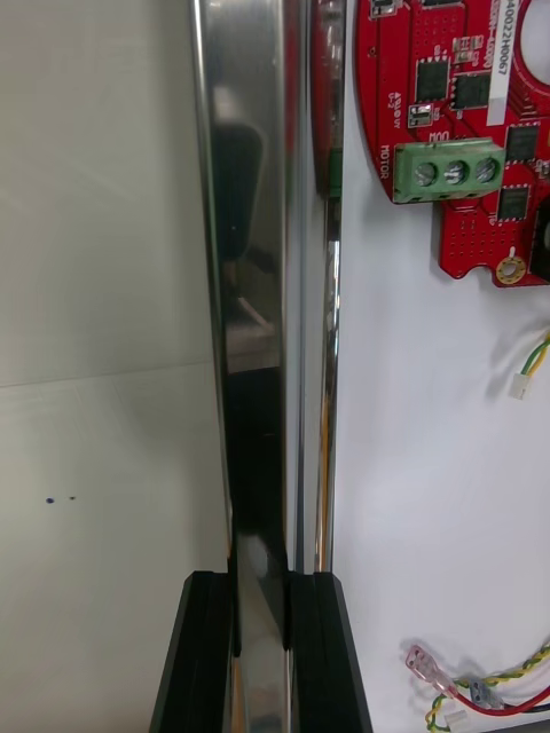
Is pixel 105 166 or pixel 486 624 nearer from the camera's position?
pixel 105 166

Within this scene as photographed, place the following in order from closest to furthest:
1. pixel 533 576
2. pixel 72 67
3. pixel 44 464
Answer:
pixel 72 67
pixel 44 464
pixel 533 576

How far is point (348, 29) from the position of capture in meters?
0.090

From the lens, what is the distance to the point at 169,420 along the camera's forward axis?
116mm

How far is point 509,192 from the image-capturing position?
3.89 inches

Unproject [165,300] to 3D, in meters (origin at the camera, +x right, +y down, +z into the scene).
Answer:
(-0.023, -0.015, 0.103)

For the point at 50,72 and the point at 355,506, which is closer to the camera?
the point at 50,72

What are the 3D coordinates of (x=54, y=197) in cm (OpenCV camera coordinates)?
(-4.3, -3.5, 9.2)

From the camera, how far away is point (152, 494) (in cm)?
12.5

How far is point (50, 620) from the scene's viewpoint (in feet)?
0.473

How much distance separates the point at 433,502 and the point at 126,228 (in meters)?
0.115

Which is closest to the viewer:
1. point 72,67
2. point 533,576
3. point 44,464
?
point 72,67

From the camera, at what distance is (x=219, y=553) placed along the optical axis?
136mm

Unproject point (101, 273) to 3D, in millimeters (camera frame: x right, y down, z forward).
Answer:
(-36, -20, 99)

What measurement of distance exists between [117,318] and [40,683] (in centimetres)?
14.0

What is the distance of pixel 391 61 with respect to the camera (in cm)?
9.1

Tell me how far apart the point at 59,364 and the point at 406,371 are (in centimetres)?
9.0

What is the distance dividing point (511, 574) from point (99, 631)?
140 mm

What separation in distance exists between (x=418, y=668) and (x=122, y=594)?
0.118m

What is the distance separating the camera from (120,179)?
9.2cm

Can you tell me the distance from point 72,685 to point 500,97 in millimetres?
216

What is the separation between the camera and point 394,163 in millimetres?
93

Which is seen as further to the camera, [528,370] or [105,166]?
[528,370]
